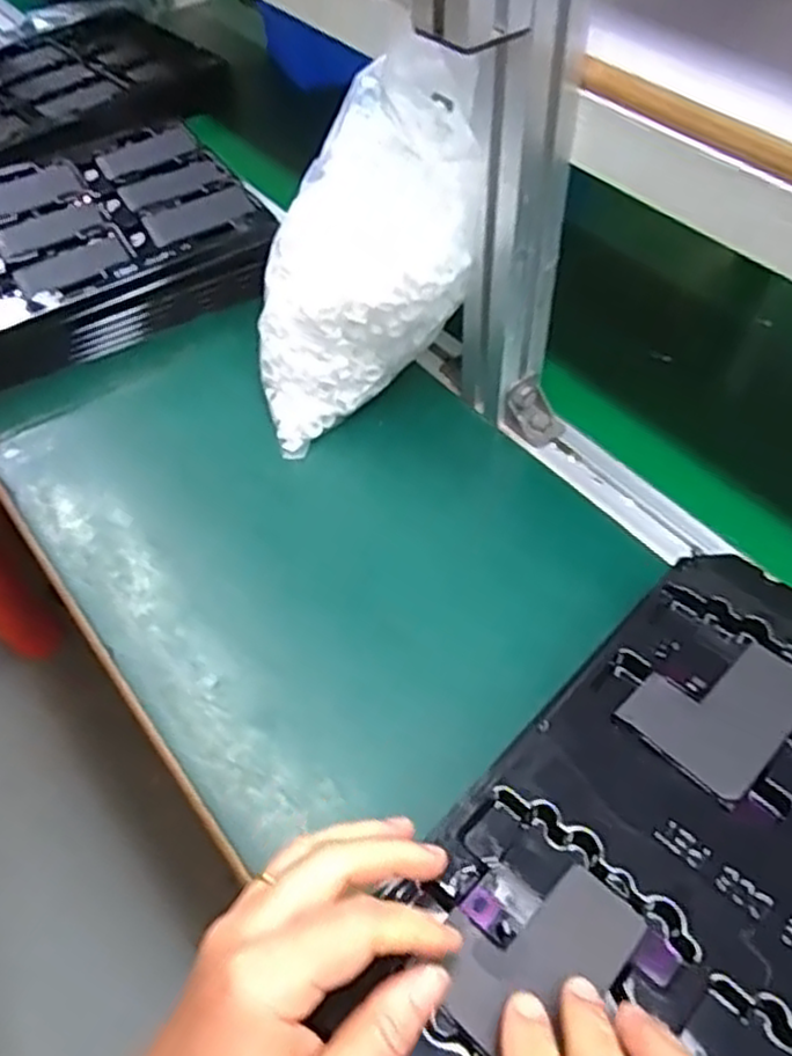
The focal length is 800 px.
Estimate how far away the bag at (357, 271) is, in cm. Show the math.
Edges: (474, 62), (281, 451)
Physical span ≈ 28.0 cm
Span in the image = √((474 - 281)² + (451 - 62)²) = 434 px
Distance = focal length × physical span / span in the image = 800 × 28.0 / 434 = 51.6 cm
